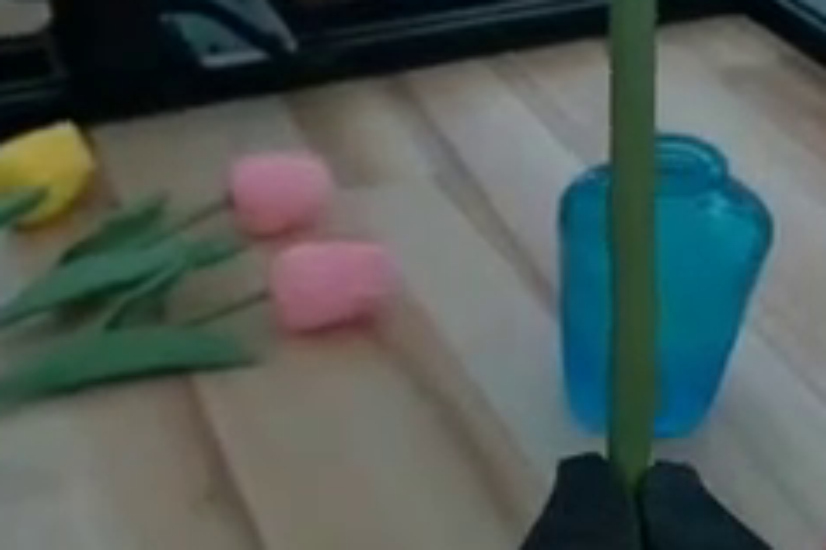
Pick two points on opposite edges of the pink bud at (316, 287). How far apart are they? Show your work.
Physical size ≈ 4.6 cm
Edge pixels: (271, 287), (393, 287)
Size in pixels = 393 − 271 = 122 px
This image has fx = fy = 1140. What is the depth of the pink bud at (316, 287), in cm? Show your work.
Distance = focal length × physical size ÷ size in pixels = 1140 × 4.6 ÷ 122 = 43.0 cm
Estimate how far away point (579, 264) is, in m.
0.369
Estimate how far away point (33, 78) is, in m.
0.544
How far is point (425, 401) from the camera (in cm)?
40.6
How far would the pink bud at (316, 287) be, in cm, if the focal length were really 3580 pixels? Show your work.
Distance = focal length × physical size ÷ size in pixels = 3580 × 4.6 ÷ 122 = 135.0 cm
